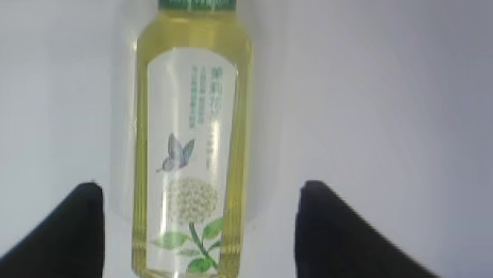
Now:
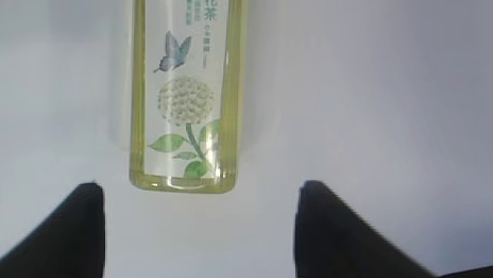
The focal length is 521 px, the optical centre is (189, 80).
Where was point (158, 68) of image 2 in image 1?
[161, 168]
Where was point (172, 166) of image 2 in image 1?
[175, 262]
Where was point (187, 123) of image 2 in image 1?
[190, 221]
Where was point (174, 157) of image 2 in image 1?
[177, 253]
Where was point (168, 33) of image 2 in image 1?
[171, 135]
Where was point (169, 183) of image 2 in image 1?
[171, 277]
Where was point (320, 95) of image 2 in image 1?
[322, 169]
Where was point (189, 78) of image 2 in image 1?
[192, 179]
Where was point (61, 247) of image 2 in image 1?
on the gripper
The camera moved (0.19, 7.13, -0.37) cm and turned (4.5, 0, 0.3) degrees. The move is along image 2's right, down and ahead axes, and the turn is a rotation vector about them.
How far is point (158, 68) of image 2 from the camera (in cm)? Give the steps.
Match in image 1: (161, 168)
Lens distortion: small
With the camera's turn undone = (161, 168) rotated by (-4.5, 0, -0.3) degrees = (161, 211)
Shift in y = 211 − 68 = 143 px
Pixels from centre = 211 − 80 = 131 px
Depth = (focal length × move down − pixels from centre × move ahead) ÷ shift = (521 × 7.13 − 131 × (-0.37)) ÷ 143 = (3714.73 − (-48.47)) ÷ 143 = 3763.2 ÷ 143 = 26.3 cm
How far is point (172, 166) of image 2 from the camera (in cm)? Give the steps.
Match in image 1: (175, 262)
Lens distortion: small
With the camera's turn undone = (175, 262) rotated by (-4.5, 0, -0.3) degrees = (176, 309)
Shift in y = 309 − 166 = 143 px
Pixels from centre = 309 − 80 = 229 px
Depth = (focal length × move down − pixels from centre × move ahead) ÷ shift = (521 × 7.13 − 229 × (-0.37)) ÷ 143 = (3714.73 − (-84.73)) ÷ 143 = 3799.46 ÷ 143 = 26.6 cm
